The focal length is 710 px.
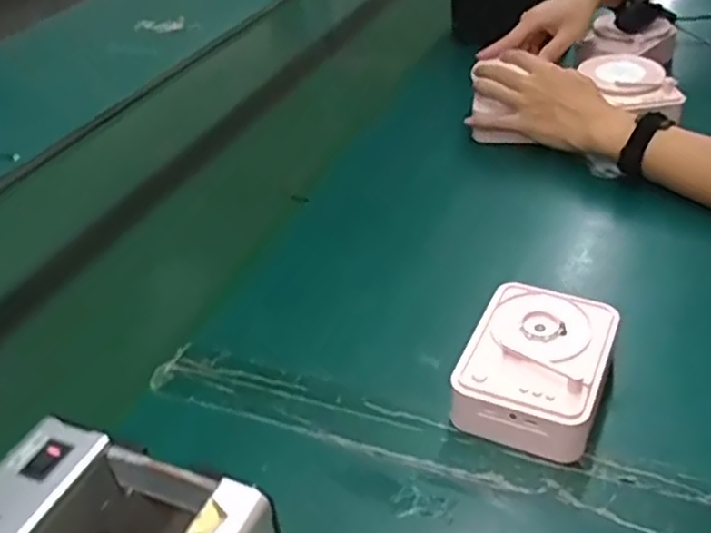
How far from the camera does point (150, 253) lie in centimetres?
91.6

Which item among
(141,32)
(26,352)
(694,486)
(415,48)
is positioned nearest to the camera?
(694,486)

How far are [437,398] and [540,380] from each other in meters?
0.086

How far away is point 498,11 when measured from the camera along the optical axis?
1.012 m

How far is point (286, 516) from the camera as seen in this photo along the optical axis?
0.468 meters

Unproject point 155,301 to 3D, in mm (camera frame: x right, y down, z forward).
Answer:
(-253, 45, 926)

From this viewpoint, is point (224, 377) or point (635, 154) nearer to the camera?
point (224, 377)

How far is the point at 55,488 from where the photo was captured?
0.324m

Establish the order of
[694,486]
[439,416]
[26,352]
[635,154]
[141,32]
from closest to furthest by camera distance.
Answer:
[694,486] < [439,416] < [635,154] < [26,352] < [141,32]

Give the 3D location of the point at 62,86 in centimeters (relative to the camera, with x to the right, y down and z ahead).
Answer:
(-45.8, -28.2, 115.2)

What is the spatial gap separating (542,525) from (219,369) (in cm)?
27.6

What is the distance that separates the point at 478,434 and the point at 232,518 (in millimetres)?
238

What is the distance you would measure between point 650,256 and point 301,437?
0.358m

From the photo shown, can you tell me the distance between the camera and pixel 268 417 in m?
0.532

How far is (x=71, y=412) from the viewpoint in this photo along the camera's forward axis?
2.966 ft

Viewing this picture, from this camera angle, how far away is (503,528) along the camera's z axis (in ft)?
1.444

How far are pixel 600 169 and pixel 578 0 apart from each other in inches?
9.25

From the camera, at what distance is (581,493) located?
455 millimetres

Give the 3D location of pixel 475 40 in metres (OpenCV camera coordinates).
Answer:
(0.177, -0.333, 1.035)

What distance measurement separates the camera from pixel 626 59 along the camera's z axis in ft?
2.800

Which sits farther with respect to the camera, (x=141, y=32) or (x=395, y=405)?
(x=141, y=32)

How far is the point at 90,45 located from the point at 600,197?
0.888m
